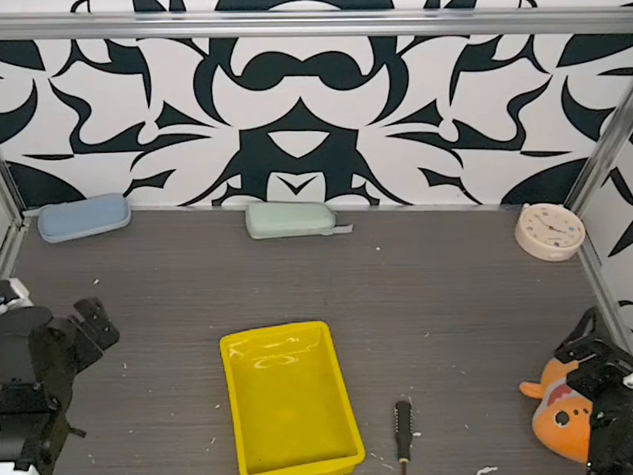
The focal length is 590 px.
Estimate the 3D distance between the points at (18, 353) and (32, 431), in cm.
7.7
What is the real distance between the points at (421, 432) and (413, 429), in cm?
2.5
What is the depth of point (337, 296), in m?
1.095
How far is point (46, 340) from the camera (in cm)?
59.3
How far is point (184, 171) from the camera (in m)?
1.214
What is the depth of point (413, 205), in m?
1.278
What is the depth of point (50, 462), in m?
0.563
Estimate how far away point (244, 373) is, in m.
1.002
